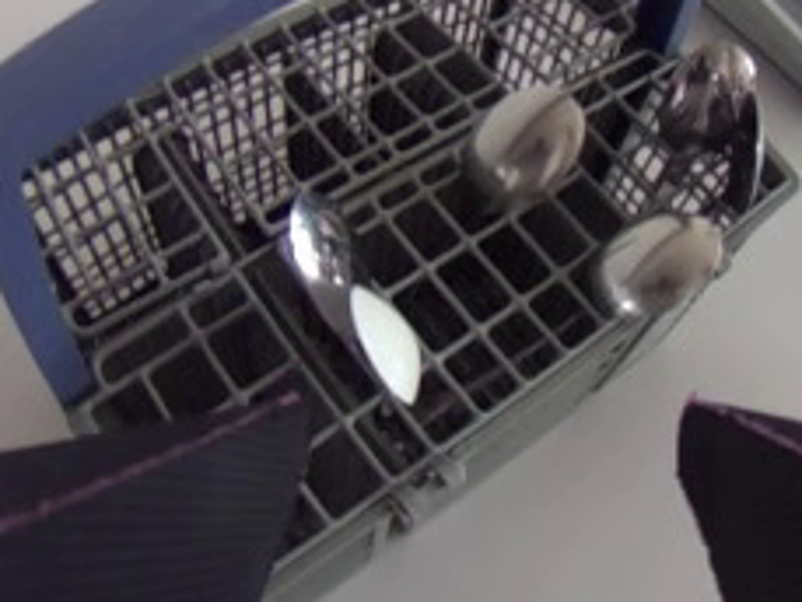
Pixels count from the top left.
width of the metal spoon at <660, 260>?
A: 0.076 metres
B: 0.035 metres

B

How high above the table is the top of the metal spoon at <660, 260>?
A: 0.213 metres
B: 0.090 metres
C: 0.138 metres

C

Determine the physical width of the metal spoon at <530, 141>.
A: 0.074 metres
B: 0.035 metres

B

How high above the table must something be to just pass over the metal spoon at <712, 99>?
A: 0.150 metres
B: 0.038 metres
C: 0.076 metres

A

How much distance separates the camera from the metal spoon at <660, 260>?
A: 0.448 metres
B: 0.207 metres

B

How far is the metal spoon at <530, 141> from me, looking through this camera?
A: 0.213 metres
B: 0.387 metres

A

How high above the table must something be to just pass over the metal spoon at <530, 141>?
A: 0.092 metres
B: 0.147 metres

B

